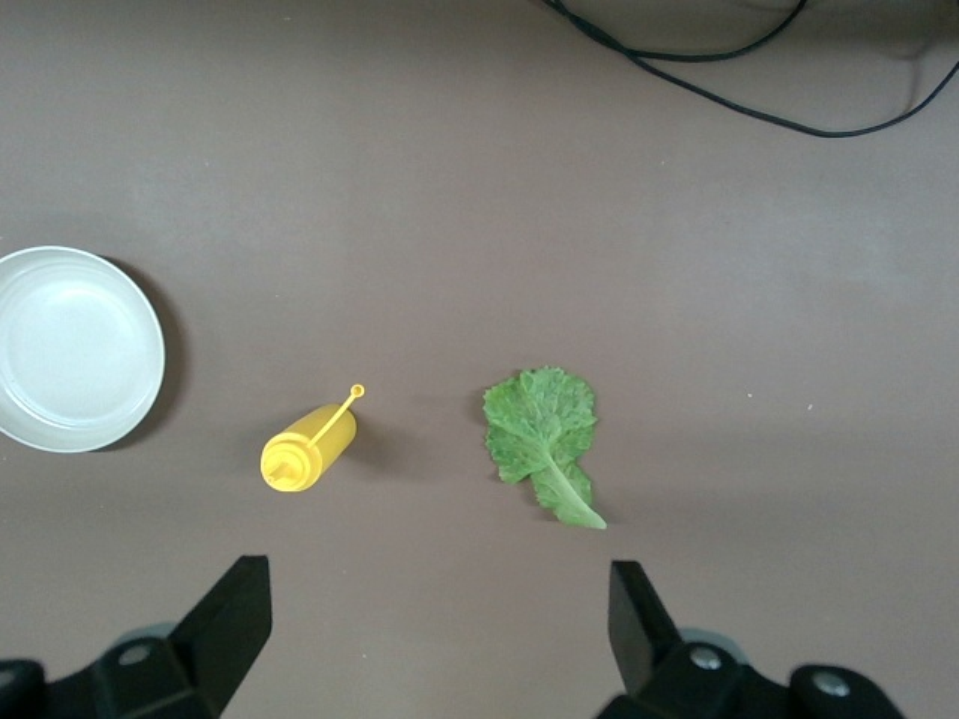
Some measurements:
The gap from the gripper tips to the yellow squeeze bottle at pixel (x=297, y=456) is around 30.3 centimetres.
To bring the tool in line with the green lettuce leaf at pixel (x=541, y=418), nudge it right.
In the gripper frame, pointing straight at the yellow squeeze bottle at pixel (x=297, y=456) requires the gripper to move down.
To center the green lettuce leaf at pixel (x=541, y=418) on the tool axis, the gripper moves 7.2 centimetres to the right and 4.3 centimetres down.
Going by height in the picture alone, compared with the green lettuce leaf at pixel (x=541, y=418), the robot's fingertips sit lower.
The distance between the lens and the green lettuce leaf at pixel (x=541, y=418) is 57.0 centimetres.
